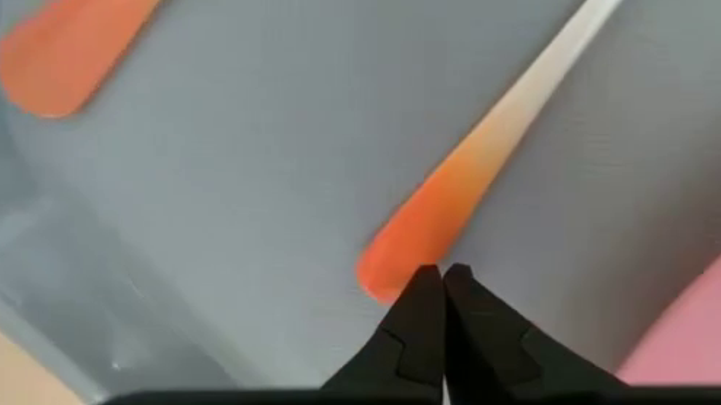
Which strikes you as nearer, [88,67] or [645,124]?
[645,124]

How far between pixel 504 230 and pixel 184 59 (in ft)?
0.270

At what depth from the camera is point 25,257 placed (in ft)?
0.493

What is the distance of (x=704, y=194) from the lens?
0.301 ft

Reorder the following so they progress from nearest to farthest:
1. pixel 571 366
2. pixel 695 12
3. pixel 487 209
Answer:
pixel 571 366
pixel 695 12
pixel 487 209

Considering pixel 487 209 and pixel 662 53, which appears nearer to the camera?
pixel 662 53

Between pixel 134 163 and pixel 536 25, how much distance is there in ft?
0.332

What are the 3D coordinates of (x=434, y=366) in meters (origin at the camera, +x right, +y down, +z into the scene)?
(0.010, 0.022, 0.061)

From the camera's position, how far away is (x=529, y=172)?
0.326 feet

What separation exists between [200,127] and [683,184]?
10.8 centimetres

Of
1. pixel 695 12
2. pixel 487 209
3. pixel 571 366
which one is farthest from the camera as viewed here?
pixel 487 209

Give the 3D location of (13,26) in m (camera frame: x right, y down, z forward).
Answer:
(-0.083, -0.042, 0.120)

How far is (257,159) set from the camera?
11.4 cm

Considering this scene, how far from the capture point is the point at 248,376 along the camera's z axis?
0.477ft

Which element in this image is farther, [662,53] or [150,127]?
[150,127]

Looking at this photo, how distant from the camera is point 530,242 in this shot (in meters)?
0.105

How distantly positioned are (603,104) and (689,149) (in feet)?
0.064

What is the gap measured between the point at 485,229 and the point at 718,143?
0.049 meters

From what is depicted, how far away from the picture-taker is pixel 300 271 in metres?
0.124

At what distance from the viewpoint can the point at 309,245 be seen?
0.120m

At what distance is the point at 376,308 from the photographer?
12.3 cm

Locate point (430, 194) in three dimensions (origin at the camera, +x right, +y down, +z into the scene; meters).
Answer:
(0.016, -0.002, 0.107)

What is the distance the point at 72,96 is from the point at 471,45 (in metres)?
0.098
